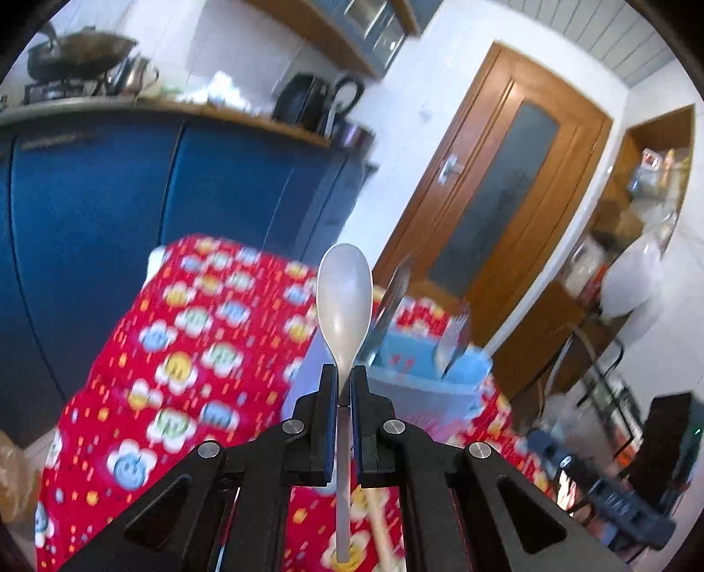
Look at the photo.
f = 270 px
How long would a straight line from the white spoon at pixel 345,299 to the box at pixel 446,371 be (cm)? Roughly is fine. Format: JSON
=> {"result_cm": 19}
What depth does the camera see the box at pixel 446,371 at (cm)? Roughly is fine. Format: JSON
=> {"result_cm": 27}
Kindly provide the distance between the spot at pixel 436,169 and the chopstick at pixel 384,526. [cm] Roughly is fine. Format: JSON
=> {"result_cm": 155}
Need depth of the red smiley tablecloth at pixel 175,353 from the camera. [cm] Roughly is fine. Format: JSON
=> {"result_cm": 22}
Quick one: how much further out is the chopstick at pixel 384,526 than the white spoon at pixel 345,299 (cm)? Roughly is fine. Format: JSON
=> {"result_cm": 3}
